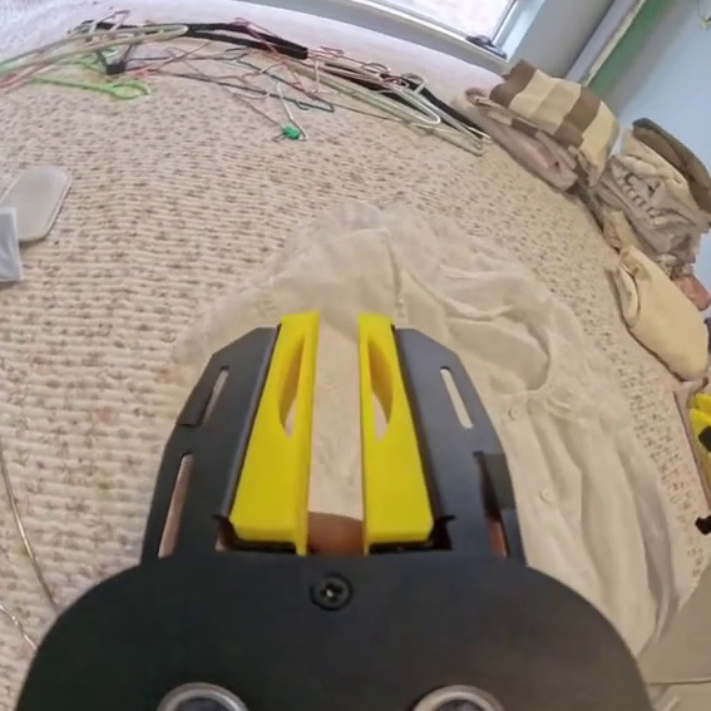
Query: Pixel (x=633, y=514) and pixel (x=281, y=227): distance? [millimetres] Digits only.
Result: 592
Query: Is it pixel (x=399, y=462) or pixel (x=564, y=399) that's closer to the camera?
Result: pixel (x=399, y=462)
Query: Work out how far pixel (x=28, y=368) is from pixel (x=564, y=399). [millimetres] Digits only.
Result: 579
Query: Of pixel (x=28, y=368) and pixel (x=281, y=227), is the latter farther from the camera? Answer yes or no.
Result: Yes.
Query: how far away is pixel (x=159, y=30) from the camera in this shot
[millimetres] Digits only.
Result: 479
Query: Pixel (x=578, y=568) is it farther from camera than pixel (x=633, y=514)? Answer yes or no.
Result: No.
